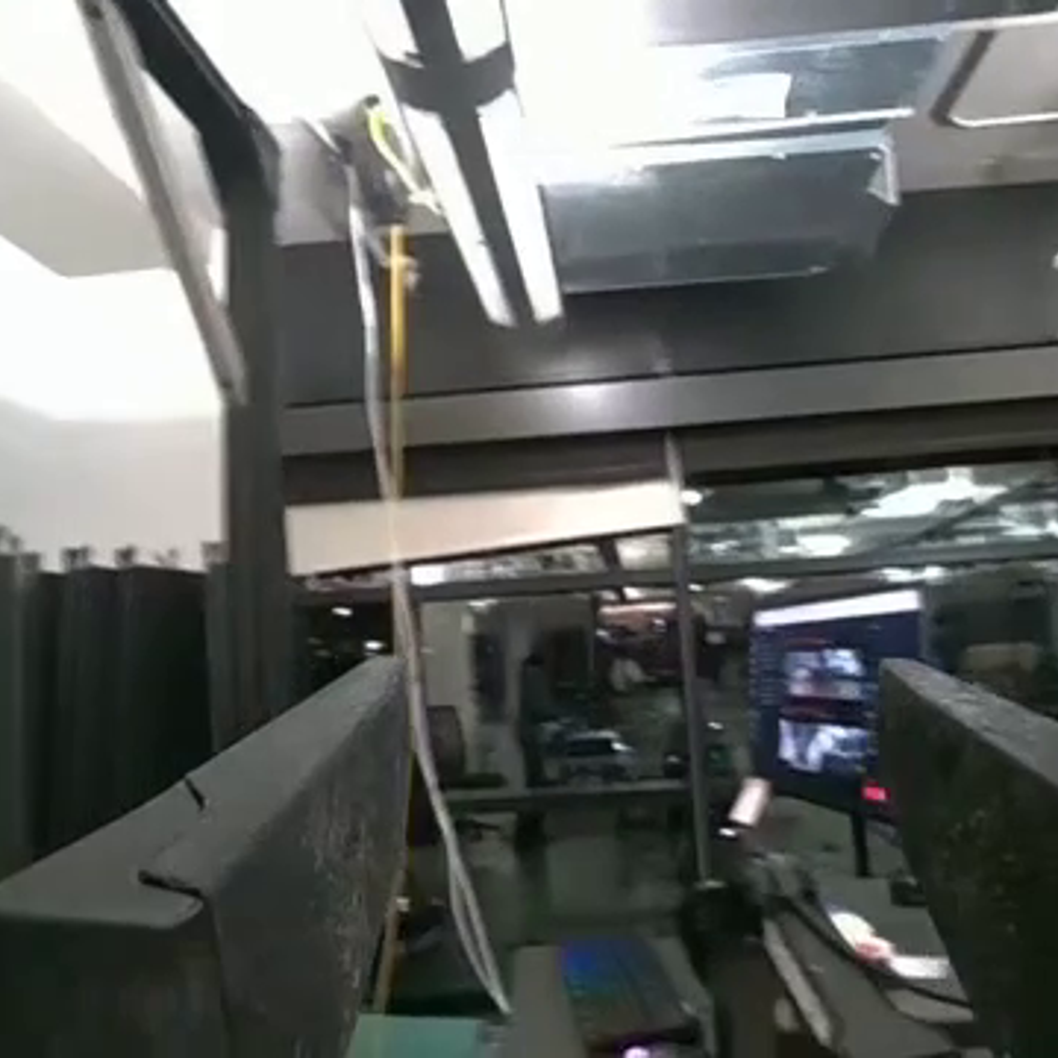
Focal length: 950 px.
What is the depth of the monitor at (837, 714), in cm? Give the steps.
Physical span ≈ 30.8 cm
Edge pixels: (837, 598), (837, 809)
Span in the image = 809 - 598 = 211 px
Depth = focal length · physical span / span in the image = 950 · 30.8 / 211 = 138.7 cm
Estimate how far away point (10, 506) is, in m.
2.580
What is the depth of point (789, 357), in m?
3.551
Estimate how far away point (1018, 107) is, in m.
3.254
